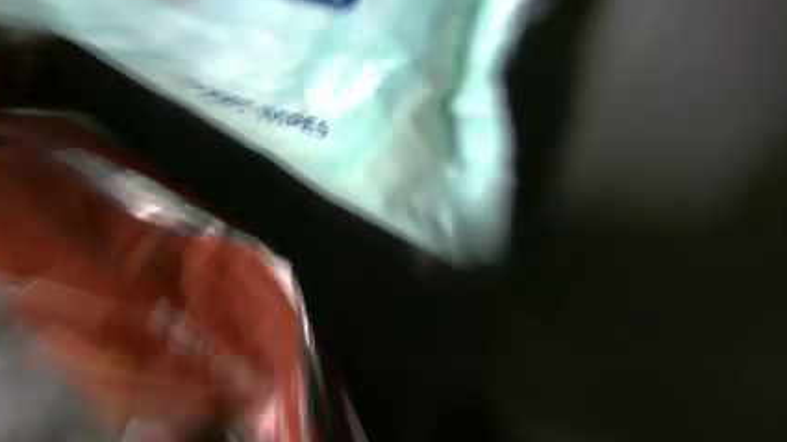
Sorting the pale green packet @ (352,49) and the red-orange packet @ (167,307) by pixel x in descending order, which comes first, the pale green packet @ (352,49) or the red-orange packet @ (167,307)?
the pale green packet
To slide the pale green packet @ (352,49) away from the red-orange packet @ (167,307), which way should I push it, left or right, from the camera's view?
right
